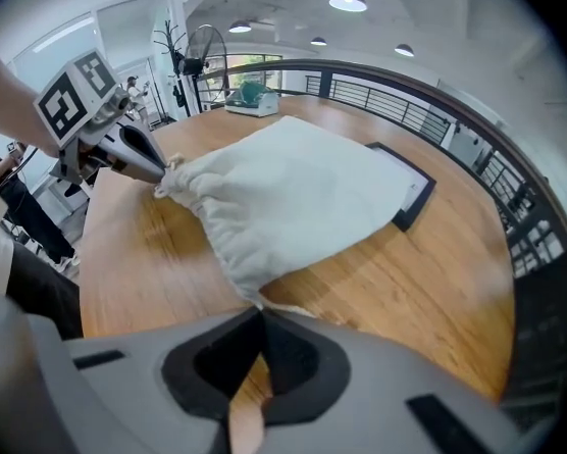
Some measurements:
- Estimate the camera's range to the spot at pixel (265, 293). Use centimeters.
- 11.6 cm
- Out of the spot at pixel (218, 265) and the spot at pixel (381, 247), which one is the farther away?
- the spot at pixel (381, 247)
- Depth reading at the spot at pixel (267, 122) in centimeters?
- 35.4 cm
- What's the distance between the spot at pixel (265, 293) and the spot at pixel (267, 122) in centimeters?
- 40.0 cm
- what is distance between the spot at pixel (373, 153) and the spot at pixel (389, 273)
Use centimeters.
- 18.7 cm
